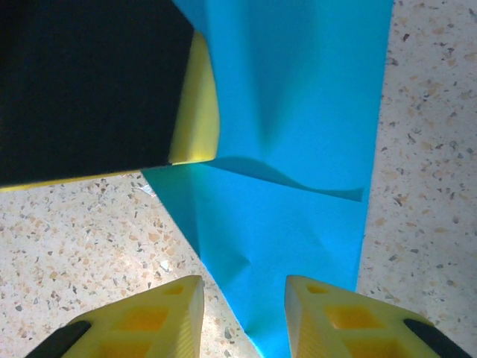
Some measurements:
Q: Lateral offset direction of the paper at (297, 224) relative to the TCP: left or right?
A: right
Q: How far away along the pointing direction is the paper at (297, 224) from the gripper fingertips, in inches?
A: 1.3
